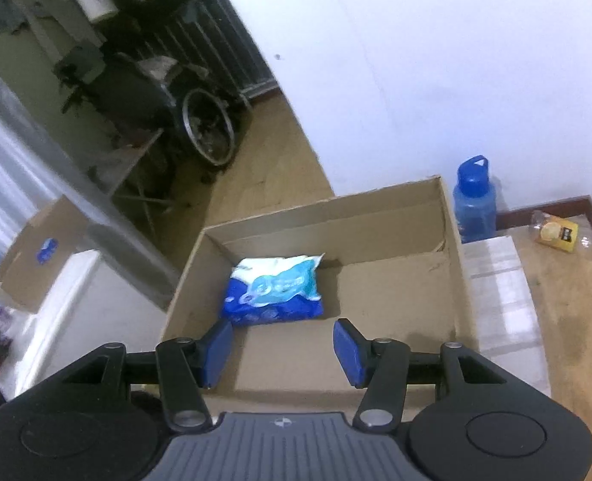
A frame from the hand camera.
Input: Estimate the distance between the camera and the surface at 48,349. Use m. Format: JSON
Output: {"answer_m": 0.435}
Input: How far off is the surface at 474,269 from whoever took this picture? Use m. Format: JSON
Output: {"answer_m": 0.331}
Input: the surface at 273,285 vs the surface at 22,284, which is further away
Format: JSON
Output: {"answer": "surface at 22,284"}
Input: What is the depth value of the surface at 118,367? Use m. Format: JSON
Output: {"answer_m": 0.067}
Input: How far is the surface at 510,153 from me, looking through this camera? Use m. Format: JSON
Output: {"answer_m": 0.612}
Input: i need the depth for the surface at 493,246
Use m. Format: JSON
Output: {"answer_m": 0.336}
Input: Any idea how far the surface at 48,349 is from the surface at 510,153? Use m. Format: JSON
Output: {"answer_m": 1.084}
